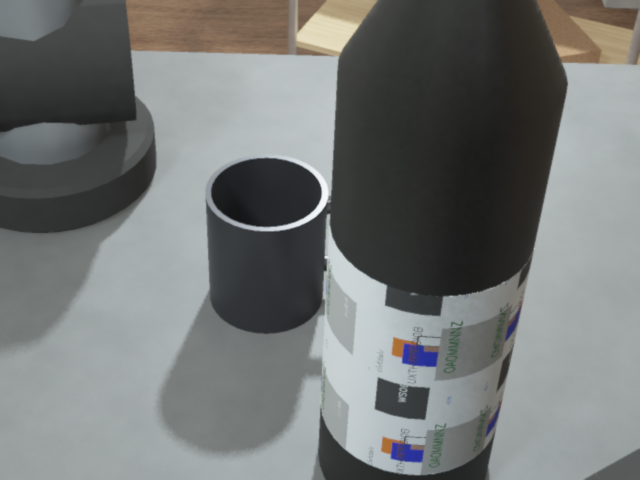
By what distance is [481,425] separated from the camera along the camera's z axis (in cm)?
51.7

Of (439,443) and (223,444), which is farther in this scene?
(223,444)

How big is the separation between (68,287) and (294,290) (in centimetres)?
14.1

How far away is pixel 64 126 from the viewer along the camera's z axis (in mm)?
687

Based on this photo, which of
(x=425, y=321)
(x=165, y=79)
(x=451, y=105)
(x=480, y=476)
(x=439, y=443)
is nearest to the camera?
(x=451, y=105)

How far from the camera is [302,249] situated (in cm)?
61.1

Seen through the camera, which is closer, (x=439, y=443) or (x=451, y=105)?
(x=451, y=105)

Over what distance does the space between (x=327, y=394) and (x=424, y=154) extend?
16.7cm

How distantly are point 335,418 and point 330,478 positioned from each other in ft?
0.155

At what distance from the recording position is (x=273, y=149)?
77.8 centimetres

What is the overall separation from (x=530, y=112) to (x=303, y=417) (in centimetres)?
25.5

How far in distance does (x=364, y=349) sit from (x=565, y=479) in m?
0.159

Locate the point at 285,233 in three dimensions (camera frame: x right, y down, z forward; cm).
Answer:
(-1.8, -0.3, 59.7)

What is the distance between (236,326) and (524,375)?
16.5 centimetres

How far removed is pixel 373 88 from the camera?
40.6 centimetres

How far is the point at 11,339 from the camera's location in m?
0.634

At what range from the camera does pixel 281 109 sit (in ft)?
2.674

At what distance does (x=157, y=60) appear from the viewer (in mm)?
859

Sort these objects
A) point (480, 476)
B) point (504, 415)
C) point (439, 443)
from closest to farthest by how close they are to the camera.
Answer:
1. point (439, 443)
2. point (480, 476)
3. point (504, 415)

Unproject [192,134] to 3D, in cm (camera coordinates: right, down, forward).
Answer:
(-8.9, -7.4, 78.8)

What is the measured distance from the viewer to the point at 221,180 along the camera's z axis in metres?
0.634

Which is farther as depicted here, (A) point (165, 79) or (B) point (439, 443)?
(A) point (165, 79)

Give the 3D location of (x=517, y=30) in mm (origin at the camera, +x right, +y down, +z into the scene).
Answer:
(69, -74, 394)
